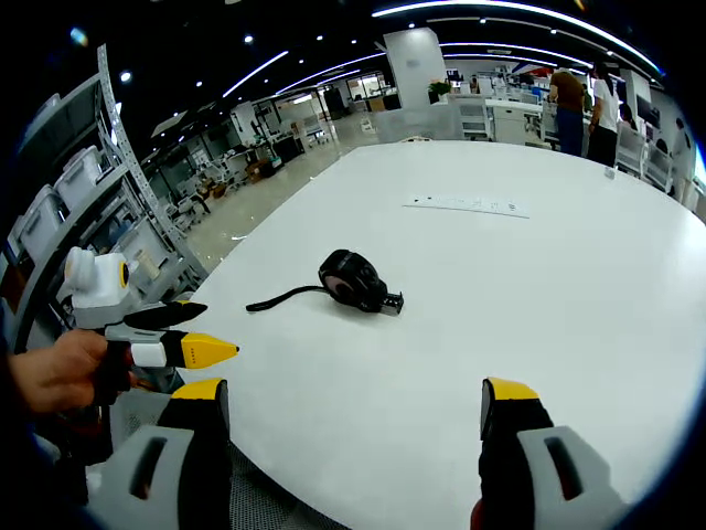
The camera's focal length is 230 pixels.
the surface at column 235, row 159 camera depth - 433.7 cm
farthest of the surface at column 237, row 303 and the surface at column 509, row 308 - the surface at column 237, row 303
the surface at column 314, row 379 camera distance - 28.7 cm
the surface at column 322, row 134 depth value - 501.4 cm
estimated depth of the surface at column 537, row 319 - 24.7 cm
